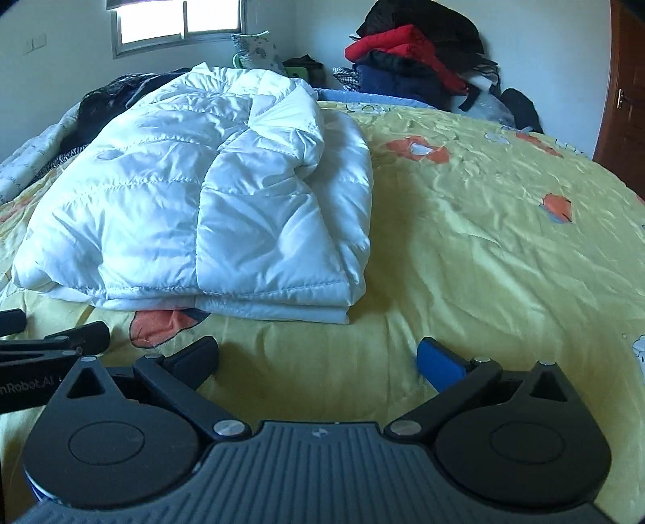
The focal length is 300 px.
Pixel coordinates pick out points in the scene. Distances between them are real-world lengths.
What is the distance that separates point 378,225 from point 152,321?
0.180 meters

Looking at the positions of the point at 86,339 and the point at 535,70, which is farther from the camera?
the point at 535,70

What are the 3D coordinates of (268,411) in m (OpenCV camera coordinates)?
(-0.023, 0.064, 0.125)

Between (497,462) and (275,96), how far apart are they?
0.304 meters

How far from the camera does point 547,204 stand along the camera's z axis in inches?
11.48

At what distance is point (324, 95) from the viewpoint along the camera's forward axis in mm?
819

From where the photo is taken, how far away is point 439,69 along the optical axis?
123.6 cm

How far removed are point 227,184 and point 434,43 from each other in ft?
5.607

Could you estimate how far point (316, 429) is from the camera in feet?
0.187

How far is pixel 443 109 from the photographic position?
1.360 m

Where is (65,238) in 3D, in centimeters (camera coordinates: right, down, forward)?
(-14.2, -1.8, 12.2)

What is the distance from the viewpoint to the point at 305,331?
0.159 meters

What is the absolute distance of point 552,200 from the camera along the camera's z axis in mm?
304

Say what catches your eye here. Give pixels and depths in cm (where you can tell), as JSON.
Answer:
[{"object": "bedspread", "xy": [504, 225], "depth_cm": 24.7}, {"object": "wooden door", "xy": [625, 109]}]

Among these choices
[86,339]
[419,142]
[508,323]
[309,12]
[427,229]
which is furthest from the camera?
[309,12]

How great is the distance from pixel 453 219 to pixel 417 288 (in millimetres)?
104

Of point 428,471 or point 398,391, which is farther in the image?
point 398,391

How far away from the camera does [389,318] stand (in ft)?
0.544
